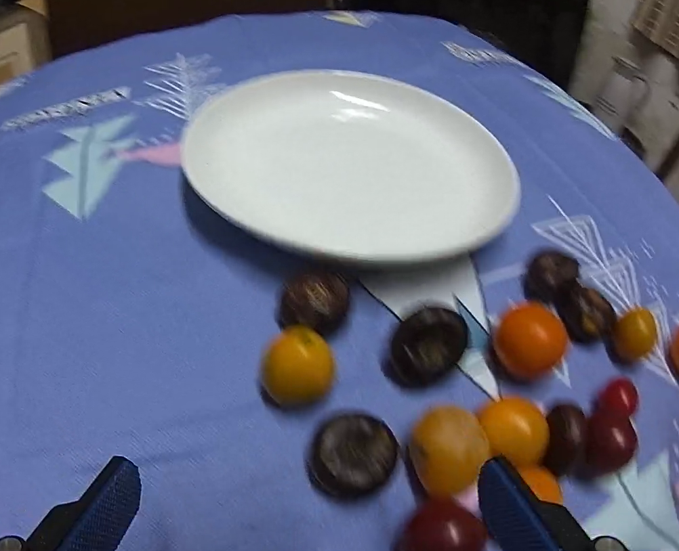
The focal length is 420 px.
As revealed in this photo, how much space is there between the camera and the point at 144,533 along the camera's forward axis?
0.487 ft

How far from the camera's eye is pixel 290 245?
0.738 feet

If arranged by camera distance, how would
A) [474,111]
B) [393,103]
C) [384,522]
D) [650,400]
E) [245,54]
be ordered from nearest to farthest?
1. [384,522]
2. [650,400]
3. [393,103]
4. [474,111]
5. [245,54]

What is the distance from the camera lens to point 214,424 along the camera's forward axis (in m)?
0.189

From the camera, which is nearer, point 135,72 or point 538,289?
point 538,289

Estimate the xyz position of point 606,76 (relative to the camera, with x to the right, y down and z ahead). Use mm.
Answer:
(997, -790, 1200)

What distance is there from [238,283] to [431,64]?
0.443 metres

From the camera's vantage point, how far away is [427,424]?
17.2cm

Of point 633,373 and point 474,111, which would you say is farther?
point 474,111

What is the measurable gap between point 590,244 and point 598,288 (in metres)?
0.052

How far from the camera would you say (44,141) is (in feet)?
1.134

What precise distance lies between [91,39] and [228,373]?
1.188m

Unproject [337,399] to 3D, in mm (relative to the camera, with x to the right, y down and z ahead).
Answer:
(-1, 63, 206)

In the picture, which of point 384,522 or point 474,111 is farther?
point 474,111

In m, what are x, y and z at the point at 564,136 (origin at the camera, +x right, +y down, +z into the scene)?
(0.270, -0.178, 0.434)

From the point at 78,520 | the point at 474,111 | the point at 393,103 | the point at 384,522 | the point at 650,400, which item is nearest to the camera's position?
the point at 78,520

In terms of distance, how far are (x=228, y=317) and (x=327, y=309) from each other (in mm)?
58

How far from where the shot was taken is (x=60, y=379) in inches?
7.54

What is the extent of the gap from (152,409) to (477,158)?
31.4 centimetres

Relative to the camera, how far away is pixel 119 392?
19.3 cm

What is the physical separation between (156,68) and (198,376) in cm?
45.8

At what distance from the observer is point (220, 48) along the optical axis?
51.5 cm

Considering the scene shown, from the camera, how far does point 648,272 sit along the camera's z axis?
30.9 cm
